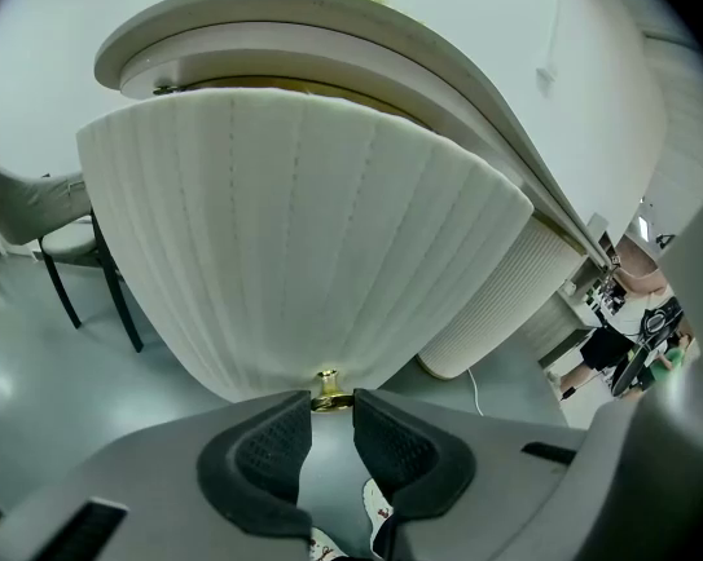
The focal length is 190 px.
Prompt: Could you check which is nearer to the camera, the point at column 483, row 327 or the brass knob at column 329, row 384?
Response: brass knob at column 329, row 384

Prompt: Tell me which of the point at column 497, row 292 and the point at column 468, row 396 is more distant from the lens.
Response: point at column 468, row 396

Prompt: How far apart are the point at column 497, row 292 and the brass knob at column 329, row 384 in real space, point to point? (in mm)
Response: 696

Prompt: How far from the point at column 246, row 313 is the point at column 482, row 344? (in mm)
Response: 839

Prompt: What's the depth to the point at column 246, row 313? (in mm)
Response: 75

Prompt: When you look at this picture and think about how far things are from the camera, which would you say is nearer, the point at column 288, row 319 or the point at column 482, row 344?
Response: point at column 288, row 319

